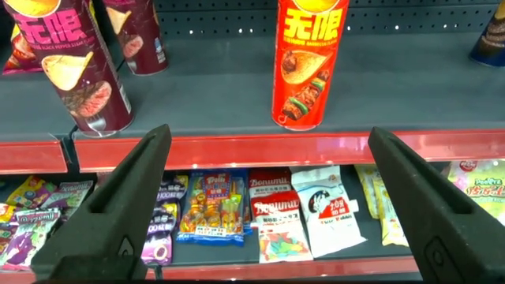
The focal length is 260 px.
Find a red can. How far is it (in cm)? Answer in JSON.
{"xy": [310, 64], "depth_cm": 24.8}
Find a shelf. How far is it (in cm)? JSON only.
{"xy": [213, 99], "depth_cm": 35.5}
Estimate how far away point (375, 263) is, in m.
0.606
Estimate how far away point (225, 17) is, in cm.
49.2
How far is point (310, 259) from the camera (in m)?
0.599
